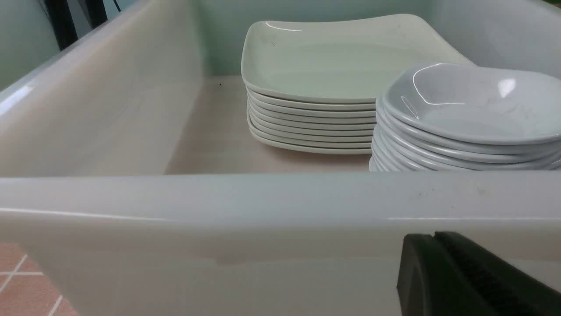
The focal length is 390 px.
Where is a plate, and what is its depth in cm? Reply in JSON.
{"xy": [326, 62], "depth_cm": 50.6}
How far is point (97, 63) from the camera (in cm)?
28.4
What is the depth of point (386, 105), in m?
0.266
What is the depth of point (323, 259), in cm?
13.6
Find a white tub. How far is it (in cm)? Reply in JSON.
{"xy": [269, 240], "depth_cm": 13.2}
